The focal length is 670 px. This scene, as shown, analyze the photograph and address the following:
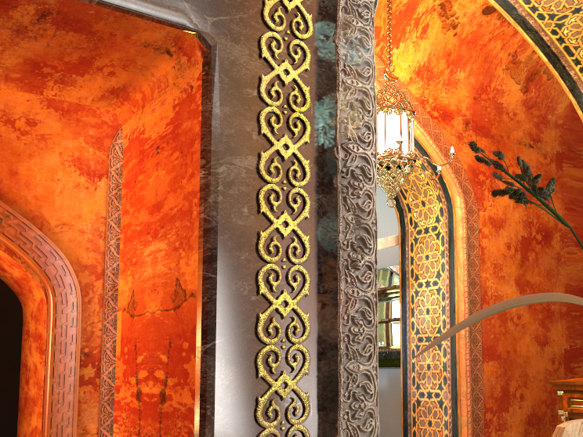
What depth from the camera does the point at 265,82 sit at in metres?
3.05

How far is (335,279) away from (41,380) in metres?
3.32

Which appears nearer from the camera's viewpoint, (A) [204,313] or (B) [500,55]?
(A) [204,313]

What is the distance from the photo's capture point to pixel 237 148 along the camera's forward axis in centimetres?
295

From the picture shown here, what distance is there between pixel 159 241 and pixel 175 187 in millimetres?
279

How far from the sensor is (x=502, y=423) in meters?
7.66

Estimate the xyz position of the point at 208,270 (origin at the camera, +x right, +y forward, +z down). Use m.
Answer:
(-0.32, 2.80, 0.21)

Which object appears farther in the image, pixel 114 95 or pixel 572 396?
pixel 572 396

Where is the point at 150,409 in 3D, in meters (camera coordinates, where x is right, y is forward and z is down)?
(-0.61, 3.16, 0.86)

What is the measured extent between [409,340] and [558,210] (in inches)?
110

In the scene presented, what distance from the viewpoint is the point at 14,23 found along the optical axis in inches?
118

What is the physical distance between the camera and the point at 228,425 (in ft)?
8.93

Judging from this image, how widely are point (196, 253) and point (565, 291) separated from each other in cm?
712

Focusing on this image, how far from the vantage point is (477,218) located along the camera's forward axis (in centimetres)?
797

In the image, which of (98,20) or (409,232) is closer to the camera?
(98,20)

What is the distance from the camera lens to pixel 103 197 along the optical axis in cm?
594

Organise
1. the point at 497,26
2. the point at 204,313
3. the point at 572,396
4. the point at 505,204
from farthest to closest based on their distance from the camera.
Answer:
the point at 505,204, the point at 497,26, the point at 572,396, the point at 204,313

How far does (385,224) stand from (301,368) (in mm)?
7324

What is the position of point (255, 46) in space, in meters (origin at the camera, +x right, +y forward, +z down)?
(-0.15, 3.08, -0.74)

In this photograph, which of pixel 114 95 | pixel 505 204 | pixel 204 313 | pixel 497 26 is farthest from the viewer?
pixel 505 204

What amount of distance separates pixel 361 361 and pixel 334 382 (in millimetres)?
152

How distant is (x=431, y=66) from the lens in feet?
25.5

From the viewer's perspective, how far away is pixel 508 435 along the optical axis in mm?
7688
